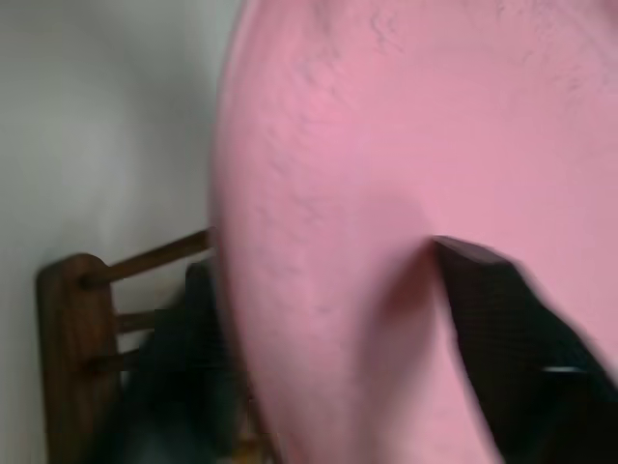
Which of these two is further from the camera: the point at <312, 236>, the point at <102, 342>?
The point at <102, 342>
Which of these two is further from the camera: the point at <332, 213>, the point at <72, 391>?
The point at <72, 391>
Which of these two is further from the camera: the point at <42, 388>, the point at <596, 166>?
The point at <42, 388>
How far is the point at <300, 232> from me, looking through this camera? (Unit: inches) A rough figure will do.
About 3 inches
